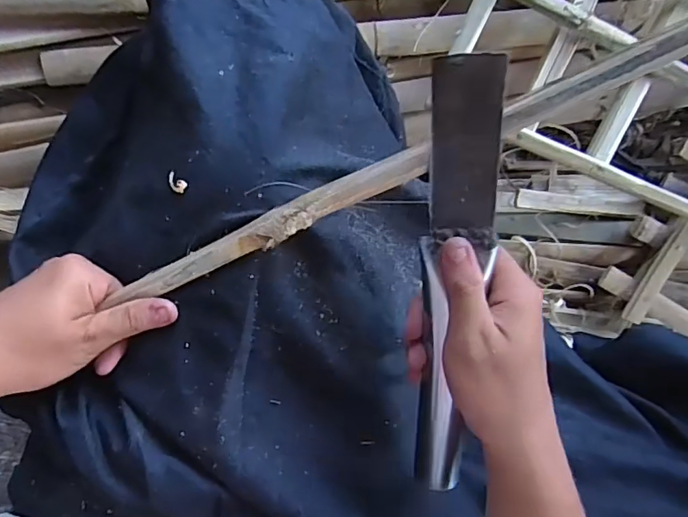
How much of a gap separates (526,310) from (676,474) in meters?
0.211

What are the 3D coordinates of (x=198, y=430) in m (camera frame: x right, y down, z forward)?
(-0.087, 0.102, 0.296)

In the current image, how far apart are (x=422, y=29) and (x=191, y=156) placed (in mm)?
258

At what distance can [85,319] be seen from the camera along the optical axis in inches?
11.06

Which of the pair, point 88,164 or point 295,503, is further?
point 88,164

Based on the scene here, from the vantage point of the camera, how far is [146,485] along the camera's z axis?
291 mm

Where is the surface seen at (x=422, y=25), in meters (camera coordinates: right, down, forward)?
(0.066, -0.199, 0.451)

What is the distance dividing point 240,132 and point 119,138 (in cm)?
14.2

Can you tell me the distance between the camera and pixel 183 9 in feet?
1.053

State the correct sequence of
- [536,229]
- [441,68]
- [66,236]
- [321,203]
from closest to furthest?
[441,68]
[321,203]
[66,236]
[536,229]

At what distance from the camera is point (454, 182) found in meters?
0.276

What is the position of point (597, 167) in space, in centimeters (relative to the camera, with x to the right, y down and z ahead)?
(21.1, -7.5, 44.6)

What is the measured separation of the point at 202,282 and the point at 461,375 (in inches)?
6.11

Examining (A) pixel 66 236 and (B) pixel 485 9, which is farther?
(B) pixel 485 9

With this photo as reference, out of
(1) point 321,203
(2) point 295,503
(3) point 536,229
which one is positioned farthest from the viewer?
(3) point 536,229

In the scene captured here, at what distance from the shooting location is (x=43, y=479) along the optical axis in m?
0.343

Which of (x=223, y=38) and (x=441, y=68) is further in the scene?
(x=223, y=38)

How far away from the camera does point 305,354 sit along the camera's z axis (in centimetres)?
32.4

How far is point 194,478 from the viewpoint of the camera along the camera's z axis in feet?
0.974

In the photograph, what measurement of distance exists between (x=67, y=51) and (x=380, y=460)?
43.6 centimetres

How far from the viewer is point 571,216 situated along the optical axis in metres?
0.491

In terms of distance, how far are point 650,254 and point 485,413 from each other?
0.310m

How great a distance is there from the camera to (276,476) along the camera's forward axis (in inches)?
12.17
